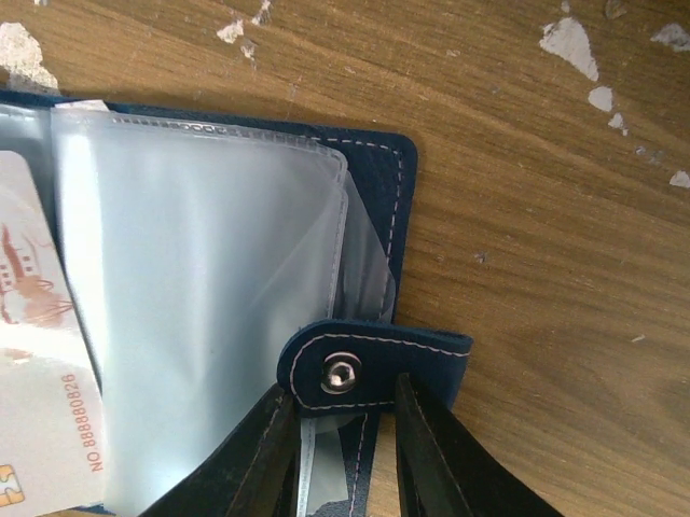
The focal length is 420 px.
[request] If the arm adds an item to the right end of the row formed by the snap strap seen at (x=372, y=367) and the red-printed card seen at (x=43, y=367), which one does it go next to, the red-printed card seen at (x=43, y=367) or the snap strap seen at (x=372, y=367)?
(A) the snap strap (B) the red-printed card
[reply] (A) the snap strap
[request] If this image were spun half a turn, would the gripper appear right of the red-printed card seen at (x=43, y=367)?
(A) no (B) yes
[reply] (A) no
